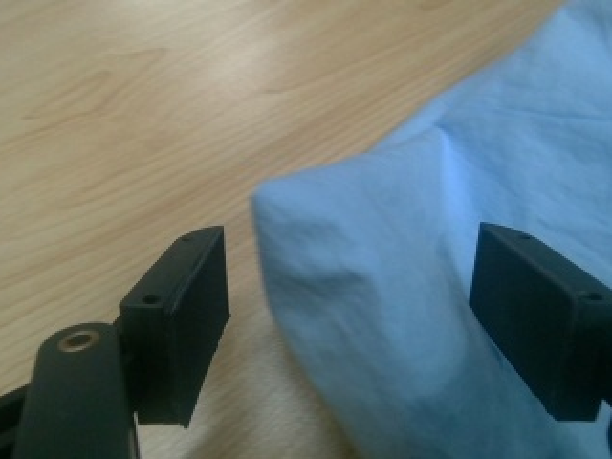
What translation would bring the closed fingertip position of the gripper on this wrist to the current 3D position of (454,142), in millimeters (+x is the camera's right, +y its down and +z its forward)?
(39, -35, 25)

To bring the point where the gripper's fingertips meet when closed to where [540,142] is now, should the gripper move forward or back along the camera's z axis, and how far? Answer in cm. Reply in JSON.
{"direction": "forward", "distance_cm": 2.0}

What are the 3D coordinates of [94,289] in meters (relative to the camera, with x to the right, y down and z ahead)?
(-0.062, 0.018, 0.120)

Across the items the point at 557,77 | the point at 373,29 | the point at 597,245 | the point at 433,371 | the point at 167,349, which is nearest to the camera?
the point at 167,349

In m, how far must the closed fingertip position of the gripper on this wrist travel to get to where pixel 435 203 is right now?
0.029

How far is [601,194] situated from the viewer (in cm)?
12.3

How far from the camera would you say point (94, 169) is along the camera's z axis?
143mm

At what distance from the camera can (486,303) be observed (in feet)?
0.298

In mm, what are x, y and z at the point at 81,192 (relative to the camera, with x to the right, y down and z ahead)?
(-75, -13, 138)

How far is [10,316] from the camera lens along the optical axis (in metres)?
0.116

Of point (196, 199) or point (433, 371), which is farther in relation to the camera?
point (196, 199)

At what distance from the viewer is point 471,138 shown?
0.449 ft

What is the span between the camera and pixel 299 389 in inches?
4.16

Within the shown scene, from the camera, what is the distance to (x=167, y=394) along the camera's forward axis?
67 mm

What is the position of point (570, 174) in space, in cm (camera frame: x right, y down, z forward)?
(8.0, -1.7, 12.5)

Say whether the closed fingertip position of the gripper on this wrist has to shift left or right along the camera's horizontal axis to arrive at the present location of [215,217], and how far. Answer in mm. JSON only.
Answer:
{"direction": "left", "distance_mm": 40}

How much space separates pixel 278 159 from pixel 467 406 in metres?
0.097

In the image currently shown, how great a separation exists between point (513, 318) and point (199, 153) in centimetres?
11.2

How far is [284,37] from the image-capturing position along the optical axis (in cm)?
18.2

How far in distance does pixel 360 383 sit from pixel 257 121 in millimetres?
105

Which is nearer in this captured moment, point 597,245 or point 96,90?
point 597,245

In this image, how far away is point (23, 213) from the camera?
0.438ft

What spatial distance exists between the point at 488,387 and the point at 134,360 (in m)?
0.070

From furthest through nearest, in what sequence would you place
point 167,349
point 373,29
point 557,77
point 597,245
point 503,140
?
point 373,29 → point 557,77 → point 503,140 → point 597,245 → point 167,349

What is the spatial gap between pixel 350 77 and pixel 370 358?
0.396ft

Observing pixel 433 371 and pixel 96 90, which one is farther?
pixel 96 90

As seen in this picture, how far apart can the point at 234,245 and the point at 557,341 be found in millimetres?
89
